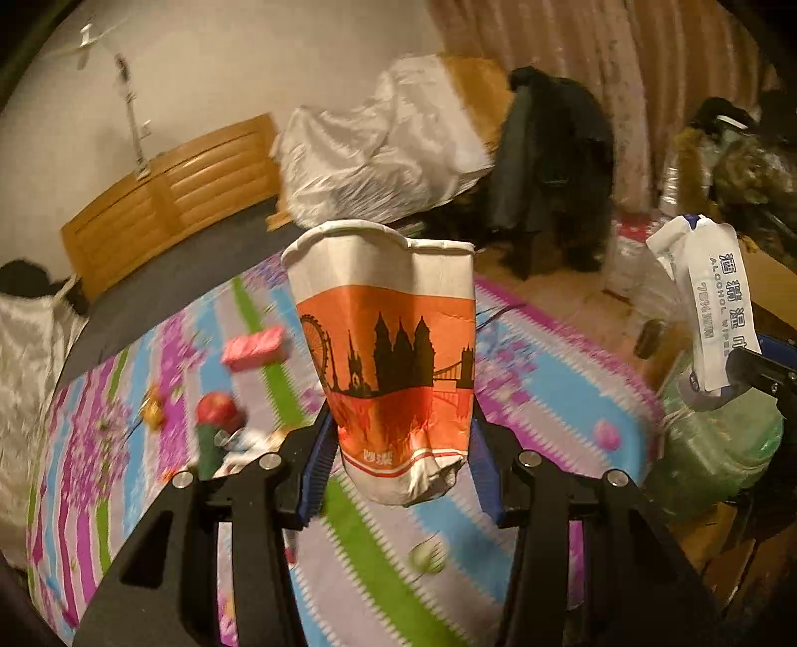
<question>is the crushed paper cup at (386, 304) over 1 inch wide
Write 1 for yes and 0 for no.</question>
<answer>1</answer>
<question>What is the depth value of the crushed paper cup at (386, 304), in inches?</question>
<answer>3.4 inches</answer>
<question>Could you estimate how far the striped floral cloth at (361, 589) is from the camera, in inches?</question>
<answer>8.8 inches</answer>
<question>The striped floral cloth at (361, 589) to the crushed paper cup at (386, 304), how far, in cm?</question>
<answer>30.4 centimetres</answer>
